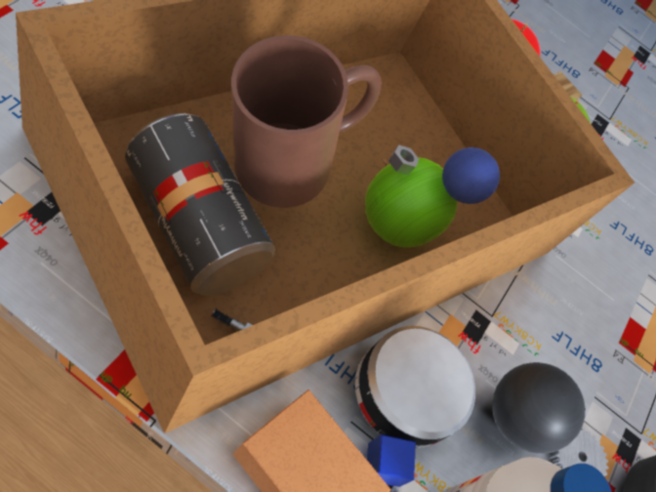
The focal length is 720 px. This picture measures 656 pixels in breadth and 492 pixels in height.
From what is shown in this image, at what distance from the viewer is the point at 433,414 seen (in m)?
0.508

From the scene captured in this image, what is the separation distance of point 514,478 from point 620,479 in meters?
0.204

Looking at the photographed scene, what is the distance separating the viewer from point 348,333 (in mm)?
499

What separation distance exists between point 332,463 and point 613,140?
495 millimetres

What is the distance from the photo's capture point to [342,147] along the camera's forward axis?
25.18 inches

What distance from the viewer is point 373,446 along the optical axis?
1.662 feet

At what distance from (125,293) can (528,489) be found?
0.264m

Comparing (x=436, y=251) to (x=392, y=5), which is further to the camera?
(x=392, y=5)

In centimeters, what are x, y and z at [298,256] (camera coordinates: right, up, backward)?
(-2.4, -0.8, -57.2)

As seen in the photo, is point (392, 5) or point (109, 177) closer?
point (109, 177)

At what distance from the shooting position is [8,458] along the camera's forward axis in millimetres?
1258

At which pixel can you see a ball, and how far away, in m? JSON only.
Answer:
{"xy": [471, 176], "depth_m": 0.528}

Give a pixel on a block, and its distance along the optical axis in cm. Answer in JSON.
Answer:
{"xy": [392, 459], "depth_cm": 49.2}

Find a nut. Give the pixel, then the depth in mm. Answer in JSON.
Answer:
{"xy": [403, 160], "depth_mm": 541}

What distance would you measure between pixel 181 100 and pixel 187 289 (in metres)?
0.173

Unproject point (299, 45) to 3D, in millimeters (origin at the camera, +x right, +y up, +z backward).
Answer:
(-18, 128, -461)

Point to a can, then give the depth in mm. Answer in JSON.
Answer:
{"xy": [198, 204], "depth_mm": 491}

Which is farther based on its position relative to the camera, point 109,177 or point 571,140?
point 571,140

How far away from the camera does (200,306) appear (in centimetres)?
52.5

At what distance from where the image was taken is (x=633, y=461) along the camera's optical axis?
585 millimetres

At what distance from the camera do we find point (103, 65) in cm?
51.7
